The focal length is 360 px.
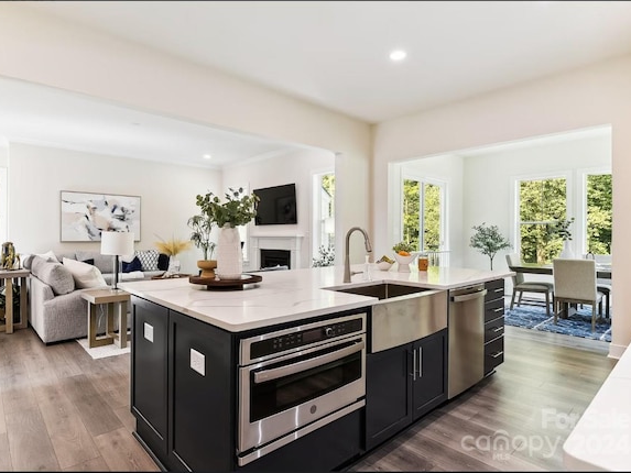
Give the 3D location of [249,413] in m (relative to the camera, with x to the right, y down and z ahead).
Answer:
(-0.25, 0.66, 1.32)

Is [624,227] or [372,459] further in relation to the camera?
[624,227]

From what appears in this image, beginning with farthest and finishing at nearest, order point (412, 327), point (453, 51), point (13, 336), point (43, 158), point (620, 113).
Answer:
point (43, 158)
point (13, 336)
point (620, 113)
point (412, 327)
point (453, 51)

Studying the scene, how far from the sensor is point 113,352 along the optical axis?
11.1 feet

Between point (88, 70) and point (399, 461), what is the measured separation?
7.36ft

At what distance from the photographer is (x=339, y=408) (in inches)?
64.2

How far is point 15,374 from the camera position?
9.08 feet

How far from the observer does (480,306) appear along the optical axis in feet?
8.74

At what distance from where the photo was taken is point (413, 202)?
21.4 feet

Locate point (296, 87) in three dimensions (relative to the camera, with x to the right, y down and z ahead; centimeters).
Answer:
(-14, -106, 254)

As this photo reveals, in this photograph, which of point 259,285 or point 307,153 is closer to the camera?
point 259,285

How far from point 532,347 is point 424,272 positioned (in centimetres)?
167

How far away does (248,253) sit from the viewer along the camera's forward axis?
757 centimetres

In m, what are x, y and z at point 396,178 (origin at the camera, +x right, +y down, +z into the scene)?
(1.20, -0.86, 5.32)

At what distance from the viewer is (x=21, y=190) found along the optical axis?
18.6 ft

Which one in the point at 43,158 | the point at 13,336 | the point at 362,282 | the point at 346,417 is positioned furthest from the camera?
the point at 43,158

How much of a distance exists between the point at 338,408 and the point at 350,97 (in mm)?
2474

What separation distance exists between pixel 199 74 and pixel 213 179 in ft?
20.3

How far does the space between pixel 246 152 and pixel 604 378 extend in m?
6.04

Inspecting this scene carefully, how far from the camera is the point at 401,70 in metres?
1.74

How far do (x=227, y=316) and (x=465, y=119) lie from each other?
3721 millimetres

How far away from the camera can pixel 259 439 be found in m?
1.34

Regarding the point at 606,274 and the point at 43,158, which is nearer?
the point at 606,274
